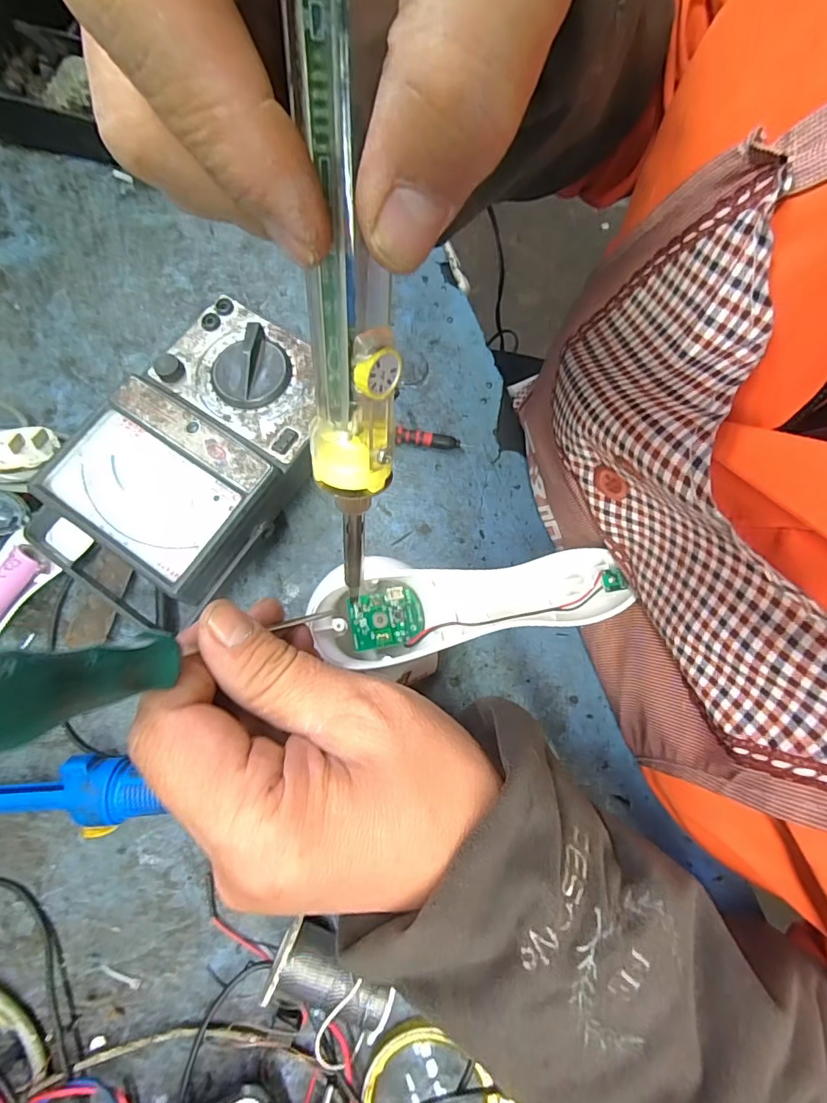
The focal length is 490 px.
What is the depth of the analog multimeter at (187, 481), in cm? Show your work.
Edges: (298, 338), (87, 583)
Physical size ≈ 19.5 cm
Size in pixels = √((298 − 87)² + (583 − 338)²) = 323 px
Depth = focal length × physical size / size in pixels = 490 × 19.5 / 323 = 29.6 cm
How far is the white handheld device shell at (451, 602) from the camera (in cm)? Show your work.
Edges: (309, 628), (616, 563)
Physical size ≈ 16.2 cm
Size in pixels = √((616 − 309)² + (628 − 563)²) = 314 px
Depth = focal length × physical size / size in pixels = 490 × 16.2 / 314 = 25.3 cm
